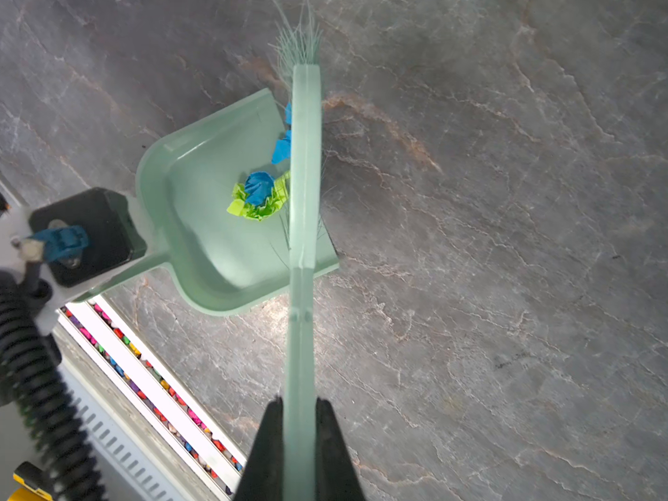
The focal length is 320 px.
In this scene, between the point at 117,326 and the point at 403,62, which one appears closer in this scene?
the point at 403,62

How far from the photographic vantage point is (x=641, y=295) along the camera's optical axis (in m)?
0.272

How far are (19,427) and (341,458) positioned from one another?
0.459 meters

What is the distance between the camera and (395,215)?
264 millimetres

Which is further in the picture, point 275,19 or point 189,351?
point 189,351

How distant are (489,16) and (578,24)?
0.191 ft

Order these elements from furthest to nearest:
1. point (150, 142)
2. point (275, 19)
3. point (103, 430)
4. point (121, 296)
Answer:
point (103, 430) → point (121, 296) → point (150, 142) → point (275, 19)

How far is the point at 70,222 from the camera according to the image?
119mm

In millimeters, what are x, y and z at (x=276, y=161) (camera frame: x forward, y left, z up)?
(256, 48, 69)

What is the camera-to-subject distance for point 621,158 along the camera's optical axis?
25.2cm

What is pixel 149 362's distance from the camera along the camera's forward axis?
0.305 m

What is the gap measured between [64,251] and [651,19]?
0.368 meters

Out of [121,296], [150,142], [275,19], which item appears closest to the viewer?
[275,19]

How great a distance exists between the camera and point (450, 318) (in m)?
0.281

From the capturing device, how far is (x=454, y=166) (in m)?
0.256

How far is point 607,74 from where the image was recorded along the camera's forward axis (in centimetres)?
24.1

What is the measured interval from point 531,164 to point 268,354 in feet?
0.854

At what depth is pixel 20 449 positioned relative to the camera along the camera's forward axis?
1.077 ft

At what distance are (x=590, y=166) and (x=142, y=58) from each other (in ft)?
1.176

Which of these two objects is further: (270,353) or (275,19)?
(270,353)

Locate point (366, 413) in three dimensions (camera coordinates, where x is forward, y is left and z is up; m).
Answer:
(0.302, -0.029, -0.140)

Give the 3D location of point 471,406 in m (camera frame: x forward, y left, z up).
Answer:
(0.296, -0.117, -0.127)

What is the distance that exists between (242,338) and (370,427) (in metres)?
0.141
